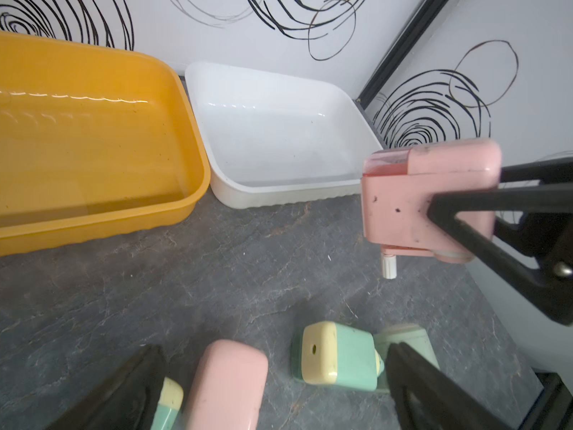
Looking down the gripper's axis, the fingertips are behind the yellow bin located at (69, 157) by 0.24 m.
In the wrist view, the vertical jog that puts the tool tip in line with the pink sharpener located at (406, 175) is 0.04 m up.
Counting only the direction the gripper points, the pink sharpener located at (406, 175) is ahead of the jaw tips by 0.09 m.
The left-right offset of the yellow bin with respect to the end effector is 0.26 m to the left.
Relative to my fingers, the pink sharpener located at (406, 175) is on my right.
